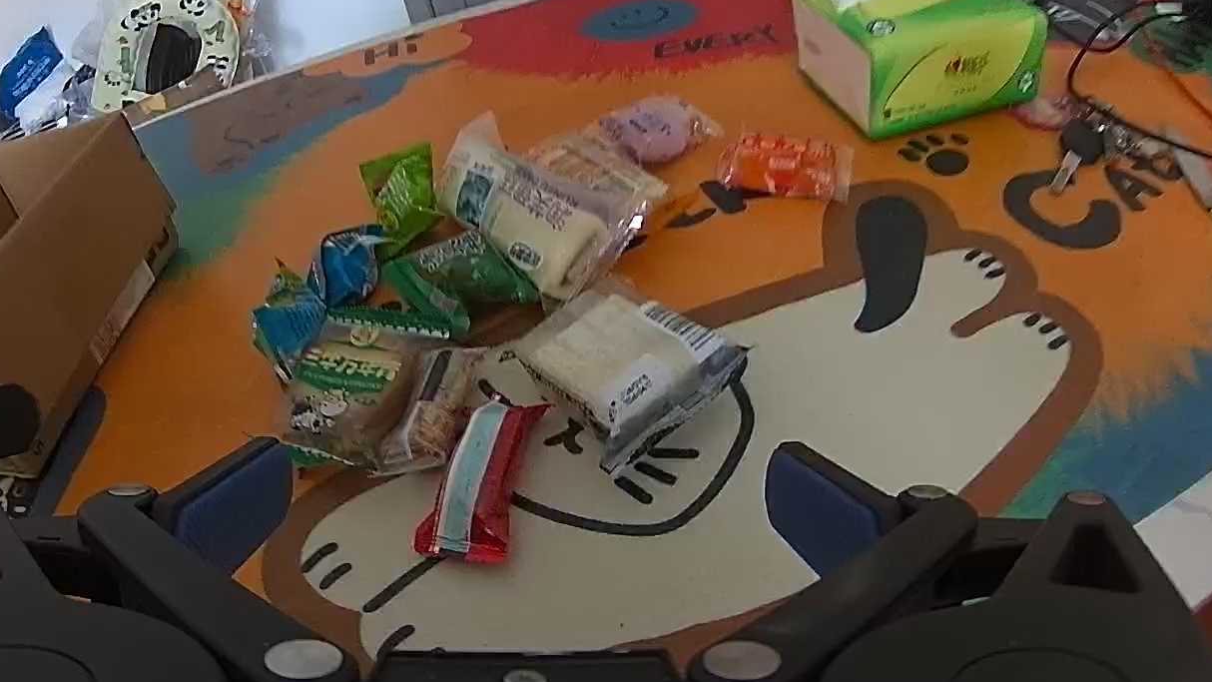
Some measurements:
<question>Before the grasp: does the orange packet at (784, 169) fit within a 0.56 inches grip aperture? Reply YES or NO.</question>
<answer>NO</answer>
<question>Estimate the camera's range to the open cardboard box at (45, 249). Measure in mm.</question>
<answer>I'd say 327 millimeters.</answer>
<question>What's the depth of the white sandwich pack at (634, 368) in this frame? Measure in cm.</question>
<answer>25.2 centimeters from the camera.</answer>
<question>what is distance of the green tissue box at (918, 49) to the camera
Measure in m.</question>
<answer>The depth is 0.337 meters.</answer>
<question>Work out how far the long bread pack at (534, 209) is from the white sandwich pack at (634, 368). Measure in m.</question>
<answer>Straight line: 0.097 meters.</answer>
